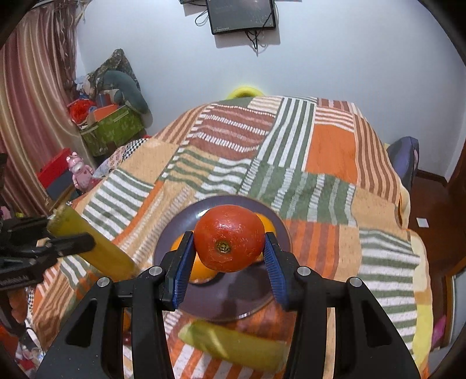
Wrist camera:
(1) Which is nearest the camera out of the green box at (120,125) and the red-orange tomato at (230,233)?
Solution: The red-orange tomato.
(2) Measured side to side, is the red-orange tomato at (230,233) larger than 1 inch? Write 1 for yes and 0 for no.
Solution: 1
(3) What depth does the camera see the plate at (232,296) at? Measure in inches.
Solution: 7.5 inches.
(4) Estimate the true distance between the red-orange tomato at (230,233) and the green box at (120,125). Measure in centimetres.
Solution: 151.4 centimetres.
